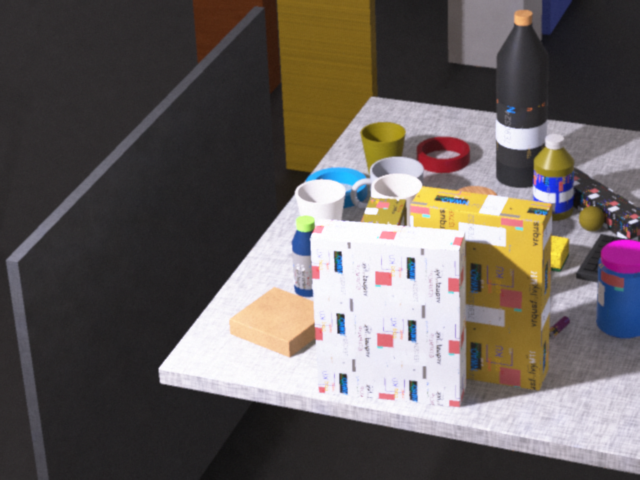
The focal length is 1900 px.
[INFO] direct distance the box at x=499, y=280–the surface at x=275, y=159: 2.15 m.
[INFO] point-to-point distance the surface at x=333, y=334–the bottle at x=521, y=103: 0.69 m.
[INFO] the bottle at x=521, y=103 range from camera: 3.22 m.
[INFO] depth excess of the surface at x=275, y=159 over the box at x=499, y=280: 2.10 m.
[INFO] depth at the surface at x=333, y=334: 2.74 m.
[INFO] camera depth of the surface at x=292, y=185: 4.68 m.
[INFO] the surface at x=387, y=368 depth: 2.74 m.
